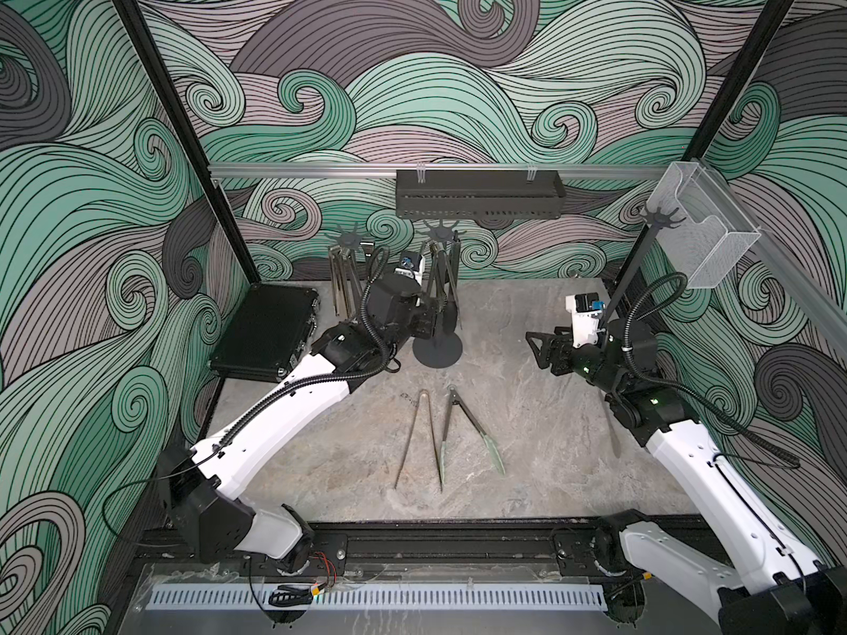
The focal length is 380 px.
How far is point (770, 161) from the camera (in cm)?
75.7
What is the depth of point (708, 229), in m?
0.79
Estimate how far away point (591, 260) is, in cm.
122.5
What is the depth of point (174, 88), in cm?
83.6
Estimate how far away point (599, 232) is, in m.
1.15
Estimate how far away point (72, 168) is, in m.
0.62
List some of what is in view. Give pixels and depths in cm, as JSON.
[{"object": "steel tongs", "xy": [340, 254], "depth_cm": 73.3}, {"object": "black tipped tongs", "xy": [451, 310], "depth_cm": 86.5}, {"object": "white slotted cable duct", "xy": [326, 599], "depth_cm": 70.7}, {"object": "green tipped tongs", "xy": [453, 397], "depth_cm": 96.0}, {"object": "aluminium rail", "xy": [218, 172], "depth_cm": 96.5}]
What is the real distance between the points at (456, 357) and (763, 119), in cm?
82.5
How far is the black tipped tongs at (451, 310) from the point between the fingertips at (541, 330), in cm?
20.4
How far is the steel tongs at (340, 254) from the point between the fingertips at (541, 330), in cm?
41.9
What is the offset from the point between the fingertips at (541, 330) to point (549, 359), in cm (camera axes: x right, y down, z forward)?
-1.1, 4.6, -8.0
